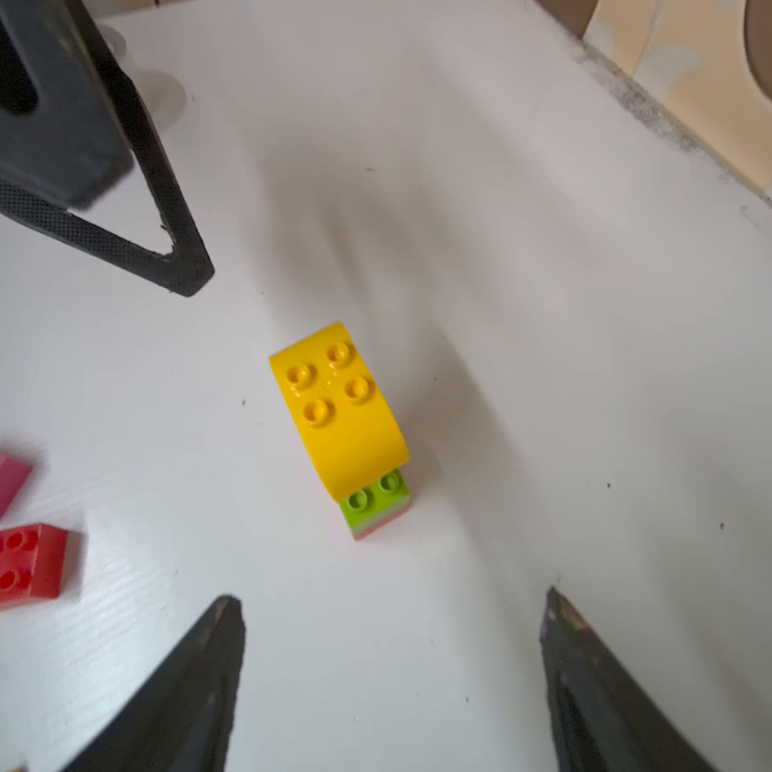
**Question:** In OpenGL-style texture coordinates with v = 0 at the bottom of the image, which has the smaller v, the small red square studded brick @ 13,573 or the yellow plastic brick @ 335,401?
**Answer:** The small red square studded brick

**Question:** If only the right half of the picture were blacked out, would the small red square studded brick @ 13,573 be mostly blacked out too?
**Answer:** No

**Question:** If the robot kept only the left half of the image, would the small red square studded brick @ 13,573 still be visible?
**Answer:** Yes

